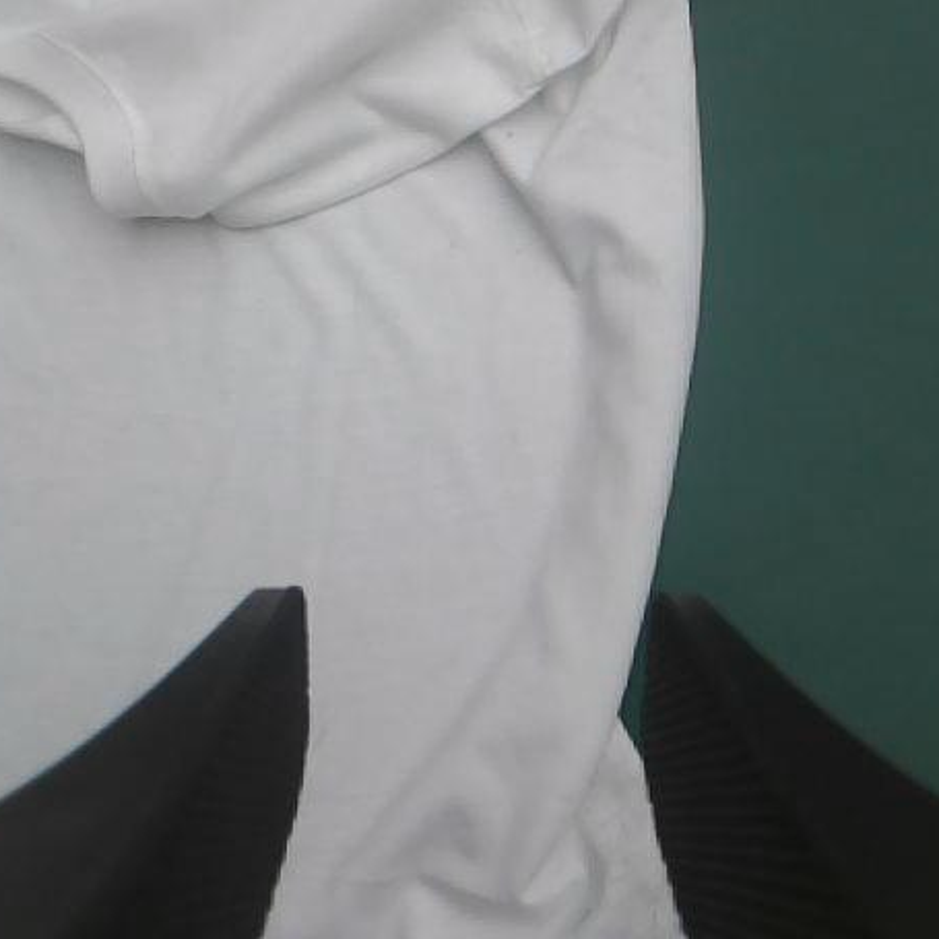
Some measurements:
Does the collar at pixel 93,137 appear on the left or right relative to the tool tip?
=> Left
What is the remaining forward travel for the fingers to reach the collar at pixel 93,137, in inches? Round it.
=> 11 in
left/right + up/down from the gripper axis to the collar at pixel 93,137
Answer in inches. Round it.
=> Left 5 in; up 1 in
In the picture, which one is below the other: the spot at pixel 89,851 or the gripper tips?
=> The spot at pixel 89,851
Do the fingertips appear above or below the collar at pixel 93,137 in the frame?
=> Below
